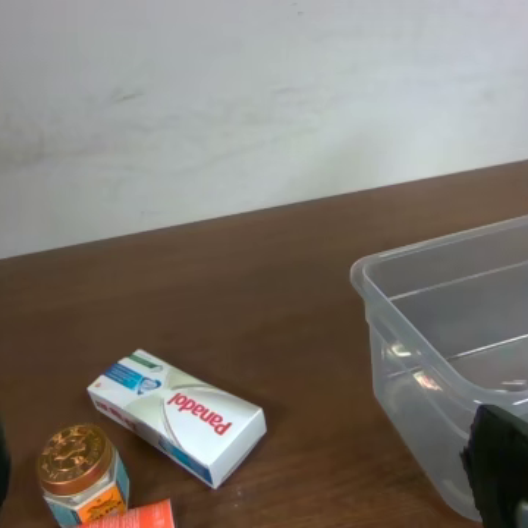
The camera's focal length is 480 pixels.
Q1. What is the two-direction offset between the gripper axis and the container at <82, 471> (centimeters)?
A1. left by 8.0 cm; down by 12.7 cm

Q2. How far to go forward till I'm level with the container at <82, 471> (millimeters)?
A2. 99 mm

